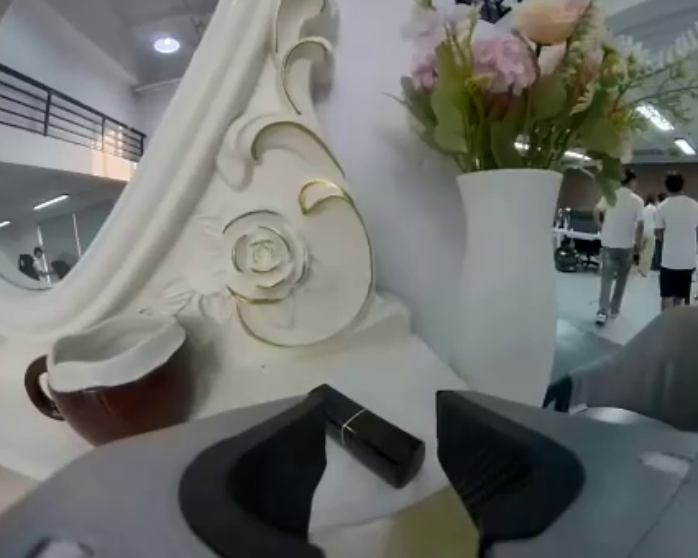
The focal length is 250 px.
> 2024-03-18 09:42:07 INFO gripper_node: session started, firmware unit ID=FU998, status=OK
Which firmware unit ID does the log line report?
The log line reports the firmware unit ID FU998.
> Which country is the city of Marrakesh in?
Marrakesh is in Morocco.
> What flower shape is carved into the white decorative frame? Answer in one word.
Rose
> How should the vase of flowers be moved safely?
Hold it upright with a steady grip.
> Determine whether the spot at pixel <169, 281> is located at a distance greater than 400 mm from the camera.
No.
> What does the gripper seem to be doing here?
Picking up a small black tube.
